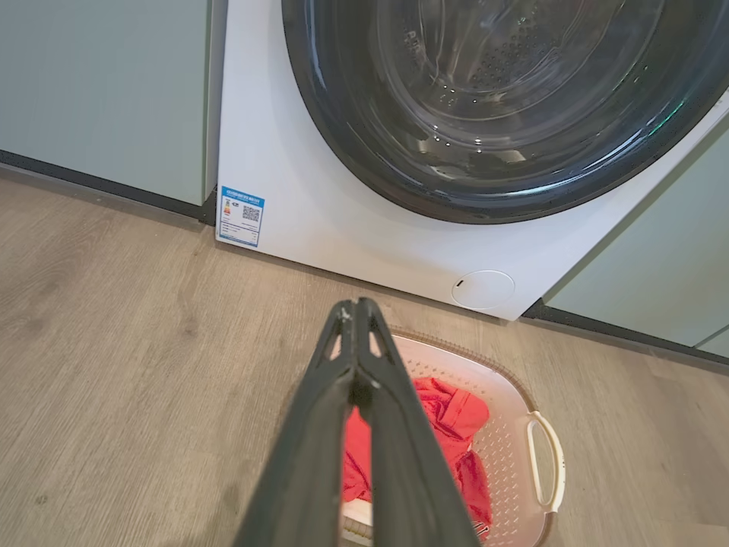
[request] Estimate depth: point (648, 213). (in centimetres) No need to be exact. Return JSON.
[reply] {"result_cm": 56}
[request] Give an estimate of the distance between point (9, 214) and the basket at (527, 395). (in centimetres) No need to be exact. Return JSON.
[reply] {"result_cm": 84}
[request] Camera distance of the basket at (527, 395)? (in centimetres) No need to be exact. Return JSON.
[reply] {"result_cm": 48}
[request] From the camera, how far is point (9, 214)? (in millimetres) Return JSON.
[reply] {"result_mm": 590}
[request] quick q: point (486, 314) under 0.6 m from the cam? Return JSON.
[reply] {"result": false}
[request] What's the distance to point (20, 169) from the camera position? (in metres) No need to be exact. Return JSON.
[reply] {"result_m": 0.65}
